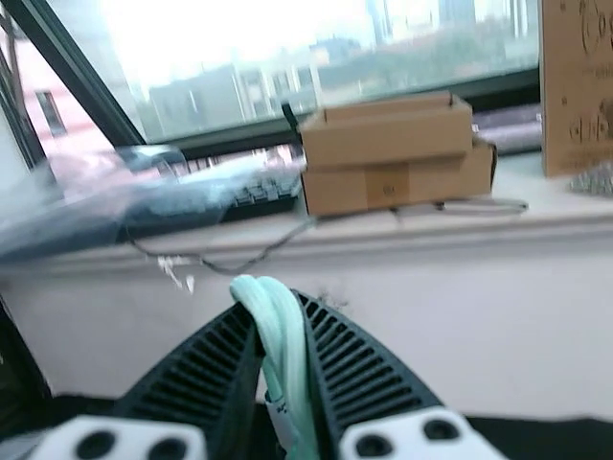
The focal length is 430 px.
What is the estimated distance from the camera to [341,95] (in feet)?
2.098

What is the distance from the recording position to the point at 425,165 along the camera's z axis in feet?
1.235

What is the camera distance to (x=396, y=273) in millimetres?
429

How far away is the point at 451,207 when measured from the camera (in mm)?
398

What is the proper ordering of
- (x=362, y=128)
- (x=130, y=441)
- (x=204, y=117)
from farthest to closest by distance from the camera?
(x=204, y=117) > (x=362, y=128) > (x=130, y=441)

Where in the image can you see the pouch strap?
(285, 373)

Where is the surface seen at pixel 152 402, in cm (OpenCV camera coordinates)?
(-3.0, 3.6, 8.7)

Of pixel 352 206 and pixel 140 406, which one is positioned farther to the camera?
pixel 352 206

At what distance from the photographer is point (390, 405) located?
0.085 metres

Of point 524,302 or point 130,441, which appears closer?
point 130,441

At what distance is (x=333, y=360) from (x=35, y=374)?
67.1 cm

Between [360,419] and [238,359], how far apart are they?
0.034 meters

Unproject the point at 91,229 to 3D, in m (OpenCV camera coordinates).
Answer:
(-0.241, 0.005, 0.490)

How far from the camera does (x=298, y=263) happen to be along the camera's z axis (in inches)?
17.46

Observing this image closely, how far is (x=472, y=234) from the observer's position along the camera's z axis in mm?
382

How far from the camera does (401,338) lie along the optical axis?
1.504ft

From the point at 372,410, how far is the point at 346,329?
0.027 m

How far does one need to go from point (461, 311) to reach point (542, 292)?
7.5cm
